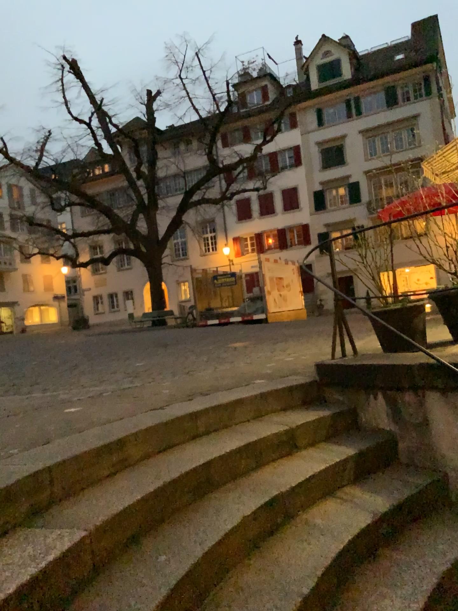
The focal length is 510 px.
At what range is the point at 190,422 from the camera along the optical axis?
2943 mm

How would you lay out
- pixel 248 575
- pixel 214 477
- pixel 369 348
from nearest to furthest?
pixel 248 575, pixel 214 477, pixel 369 348

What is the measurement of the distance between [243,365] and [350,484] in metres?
2.00

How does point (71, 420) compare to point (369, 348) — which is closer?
point (71, 420)

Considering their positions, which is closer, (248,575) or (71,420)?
(248,575)

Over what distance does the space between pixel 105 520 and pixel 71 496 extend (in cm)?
32

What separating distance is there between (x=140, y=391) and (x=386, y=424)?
70.8 inches

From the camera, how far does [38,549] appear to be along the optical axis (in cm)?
160

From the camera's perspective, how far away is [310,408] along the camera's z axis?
3475mm

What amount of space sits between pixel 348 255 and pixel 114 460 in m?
2.70

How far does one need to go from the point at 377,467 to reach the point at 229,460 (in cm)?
102

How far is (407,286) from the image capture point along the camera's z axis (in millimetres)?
3904

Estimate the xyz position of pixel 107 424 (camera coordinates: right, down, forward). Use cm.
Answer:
(-65, 68, 274)

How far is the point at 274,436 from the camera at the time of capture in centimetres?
296

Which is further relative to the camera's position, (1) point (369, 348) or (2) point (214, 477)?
(1) point (369, 348)

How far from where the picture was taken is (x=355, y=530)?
90.0 inches

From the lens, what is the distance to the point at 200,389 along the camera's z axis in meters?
3.84

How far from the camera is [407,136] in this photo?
3.78 m

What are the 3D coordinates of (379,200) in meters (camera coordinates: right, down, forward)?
(1.22, -0.79, 4.10)

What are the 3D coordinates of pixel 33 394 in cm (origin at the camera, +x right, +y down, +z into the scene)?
(-162, 79, 425)

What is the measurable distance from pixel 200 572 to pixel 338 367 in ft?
5.96

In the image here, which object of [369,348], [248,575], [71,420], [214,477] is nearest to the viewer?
[248,575]

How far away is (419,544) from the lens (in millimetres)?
2459
